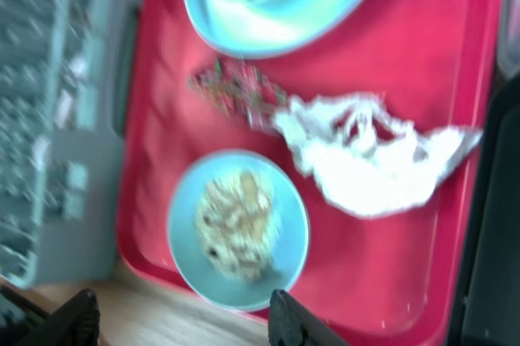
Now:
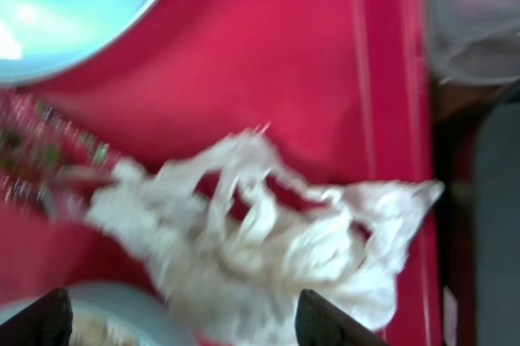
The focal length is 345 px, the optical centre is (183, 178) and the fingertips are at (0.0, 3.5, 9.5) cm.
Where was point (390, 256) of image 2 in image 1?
[438, 167]
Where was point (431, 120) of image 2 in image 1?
[489, 100]
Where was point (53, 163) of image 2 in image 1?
[256, 100]
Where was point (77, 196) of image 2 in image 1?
[265, 117]
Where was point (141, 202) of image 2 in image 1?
[299, 120]
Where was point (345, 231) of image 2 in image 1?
[411, 150]
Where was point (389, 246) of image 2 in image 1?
[437, 161]
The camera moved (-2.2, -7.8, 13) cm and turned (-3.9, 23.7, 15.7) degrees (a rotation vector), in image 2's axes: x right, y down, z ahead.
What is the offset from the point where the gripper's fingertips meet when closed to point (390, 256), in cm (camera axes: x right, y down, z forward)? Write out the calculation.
Same point in image 1: (438, 167)
Lens distortion: small
Without the rotation = (438, 167) rotated by (3.9, -23.7, -15.7) degrees = (251, 107)
Parallax in y = 107 - 256 = -149 px
Pixels from centre = 107 - 178 = -71 px
Depth = (focal length * move down - pixels from centre * move ahead) / parallax = (345 * (-7.8) - (-71) * 13) / (-149) = (-2691 - (-923)) / (-149) = -1768 / (-149) = 11.9 cm
Right of the camera = (x - centre x) * depth / focal length = (390 - 183) * 11.9 / 345 = 7.1 cm
Down from the camera = (y - centre y) * depth / focal length = (256 - 178) * 11.9 / 345 = 2.7 cm
Offset = (right, down, depth) - fingertips = (7.1, 2.7, 11.9) - (0.0, 3.5, 9.5) = (7.1, -0.8, 2.4) cm
Between the fingers? no
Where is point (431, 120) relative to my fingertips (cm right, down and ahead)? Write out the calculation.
Same point in image 1: (489, 100)
Lens distortion: small
Without the rotation = (489, 100) rotated by (3.9, -23.7, -15.7) degrees = (272, 46)
Parallax in x = 272 - 431 = -159 px
Pixels from centre = 272 - 183 = 89 px
Depth = (focal length * move right - pixels from centre * move ahead) / parallax = (345 * (-2.2) - 89 * 13) / (-159) = (-759 - 1157) / (-159) = -1916 / (-159) = 12.1 cm
Right of the camera = (x - centre x) * depth / focal length = (431 - 183) * 12.1 / 345 = 8.7 cm
Down from the camera = (y - centre y) * depth / focal length = (120 - 178) * 12.1 / 345 = -2.0 cm
Offset = (right, down, depth) - fingertips = (8.7, -2.0, 12.1) - (0.0, 3.5, 9.5) = (8.7, -5.5, 2.6) cm
Between the fingers? no
